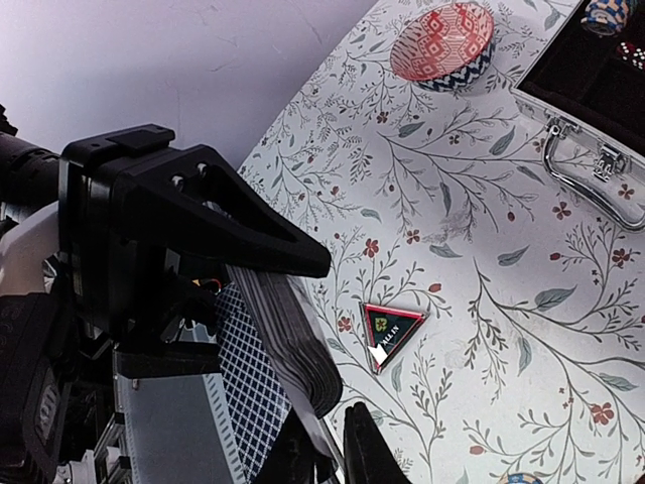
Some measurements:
**how far away is the spot at 481,52 from the spot at 613,309
(Unit: cm)**
Close to 22.9 cm.

**is the spot at 624,230 further away than 11 cm from cam
(yes/no)**
yes

**How far apart are the spot at 624,230 and the spot at 125,311 in real space, point to point, in cm?**
Roughly 29.9 cm in a straight line.

**I need to know if the spot at 125,311 is closer than 6 cm to the camera. (yes/no)**
no

**Work out how far the spot at 519,62 is from the camera's viewpoint. (Unit: cm)**
Looks like 27.5 cm.

**So how far away from us is the spot at 481,52 in this picture, in cm?**
Roughly 24.7 cm.

**Compute the depth of the spot at 202,169 in camera coordinates. (Unit: cm)**
About 13.1 cm.

